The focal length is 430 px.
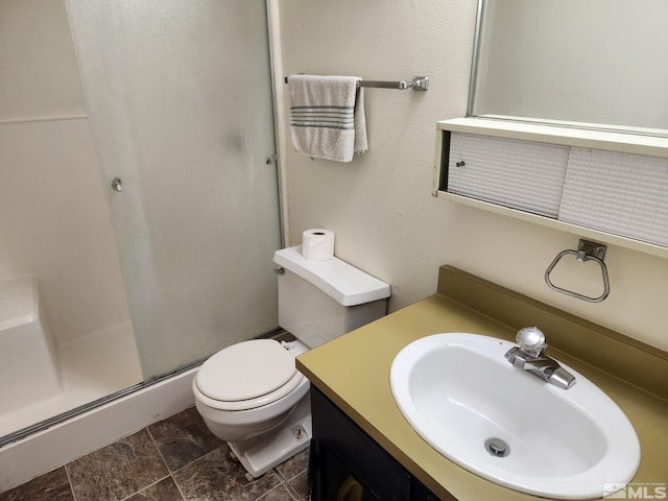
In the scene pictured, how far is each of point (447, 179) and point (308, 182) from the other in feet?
2.59

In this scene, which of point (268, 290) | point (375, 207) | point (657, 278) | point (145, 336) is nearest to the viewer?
point (657, 278)

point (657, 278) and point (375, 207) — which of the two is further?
point (375, 207)

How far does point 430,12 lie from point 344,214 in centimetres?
75

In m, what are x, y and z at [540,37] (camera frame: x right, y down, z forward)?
(0.50, -0.51, 1.04)

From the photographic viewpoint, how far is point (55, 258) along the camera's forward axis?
7.27 feet

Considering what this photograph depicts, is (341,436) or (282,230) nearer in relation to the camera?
(341,436)

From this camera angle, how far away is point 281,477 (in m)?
1.66

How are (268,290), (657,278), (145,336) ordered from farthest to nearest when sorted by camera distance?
(268,290) → (145,336) → (657,278)

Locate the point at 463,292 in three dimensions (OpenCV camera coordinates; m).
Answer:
(0.39, 0.13, 1.29)

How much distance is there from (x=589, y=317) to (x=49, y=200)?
7.66ft

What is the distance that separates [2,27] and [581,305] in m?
2.46

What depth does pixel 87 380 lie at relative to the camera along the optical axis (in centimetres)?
202

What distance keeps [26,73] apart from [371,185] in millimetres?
1695

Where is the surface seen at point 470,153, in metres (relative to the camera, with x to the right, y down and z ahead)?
(0.34, -0.24, 1.09)

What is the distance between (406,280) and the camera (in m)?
1.50

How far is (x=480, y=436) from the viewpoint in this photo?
1.03 metres

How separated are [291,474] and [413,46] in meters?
1.57

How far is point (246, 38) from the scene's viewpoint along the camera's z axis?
5.65ft

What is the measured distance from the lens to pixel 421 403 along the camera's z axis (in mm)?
1060

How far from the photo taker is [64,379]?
2016 millimetres

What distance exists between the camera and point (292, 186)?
6.40 ft
